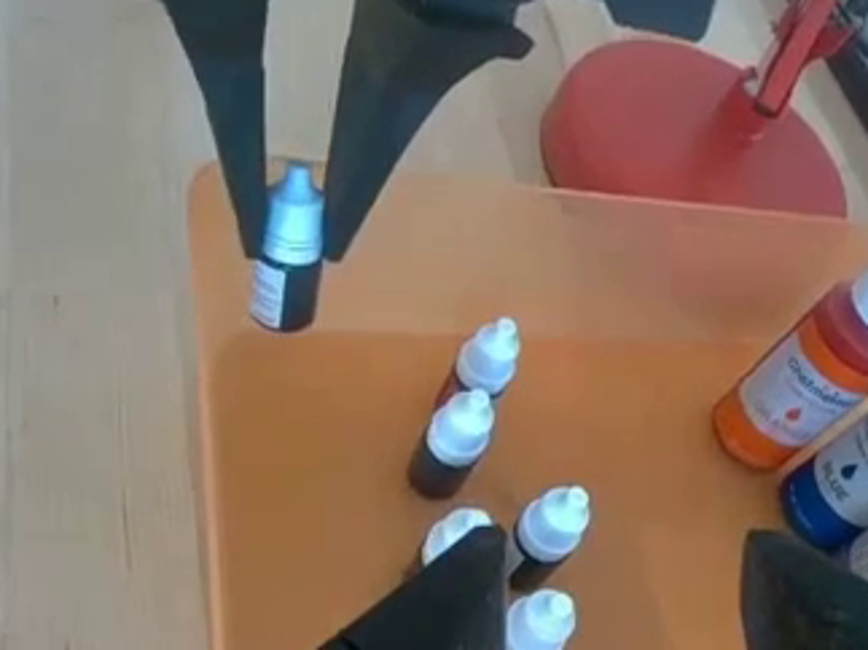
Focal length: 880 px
<question>Measure the gap from the fingertips to the orange-capped food coloring bottle. (in cm) A rough figure will do. Write numbers in words.</question>
<answer>Twenty-one centimetres</answer>
<question>To grab the orange tray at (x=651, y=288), do I steer left or right?</question>
<answer>Right</answer>
<question>how far in front of the tool tip is the orange tray, along the approach
(in cm) A rough figure will do. Write numbers in words.</question>
<answer>Twenty-three centimetres</answer>
